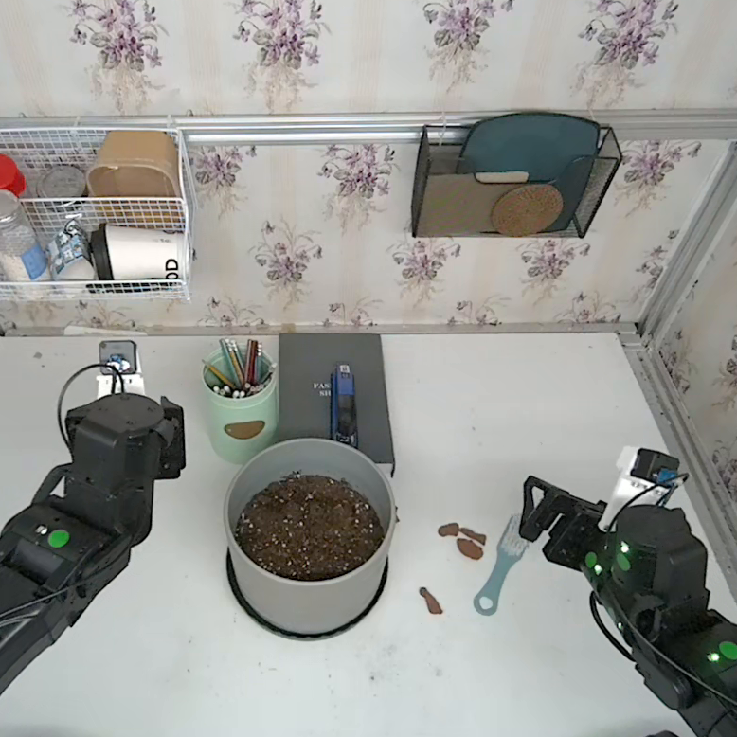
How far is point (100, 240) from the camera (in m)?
0.93
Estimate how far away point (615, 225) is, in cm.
111.9
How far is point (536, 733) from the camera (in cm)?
81.6
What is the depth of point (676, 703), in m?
0.54
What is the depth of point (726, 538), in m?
1.00
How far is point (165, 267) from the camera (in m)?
0.95
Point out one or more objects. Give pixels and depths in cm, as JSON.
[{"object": "white cylindrical cup", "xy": [117, 254], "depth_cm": 94.1}, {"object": "clear plastic bottle", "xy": [8, 243], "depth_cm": 92.2}, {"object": "round cork coaster", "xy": [521, 211], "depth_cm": 99.2}, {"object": "teal plate", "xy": [554, 149], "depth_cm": 95.0}]
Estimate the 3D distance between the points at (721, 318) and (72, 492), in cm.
101.8
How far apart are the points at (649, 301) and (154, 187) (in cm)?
87.9
